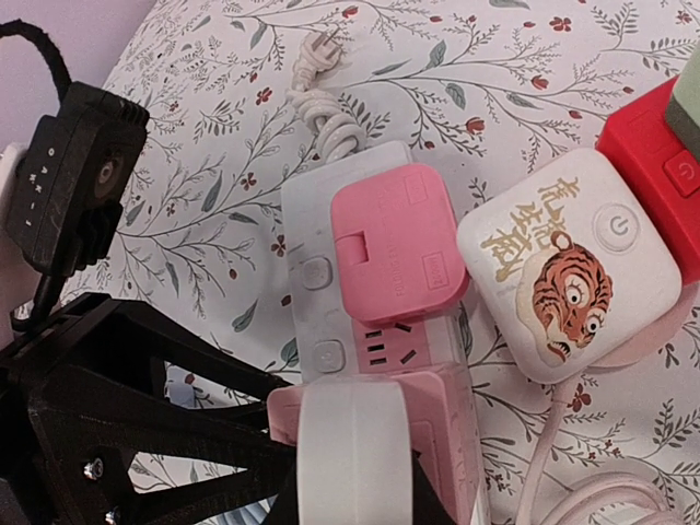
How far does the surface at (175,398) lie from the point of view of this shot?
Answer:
246mm
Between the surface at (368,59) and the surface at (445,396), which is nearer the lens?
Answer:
the surface at (445,396)
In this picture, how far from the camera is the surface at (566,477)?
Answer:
142mm
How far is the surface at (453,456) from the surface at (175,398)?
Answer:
228mm
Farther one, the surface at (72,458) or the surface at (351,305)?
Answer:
the surface at (351,305)
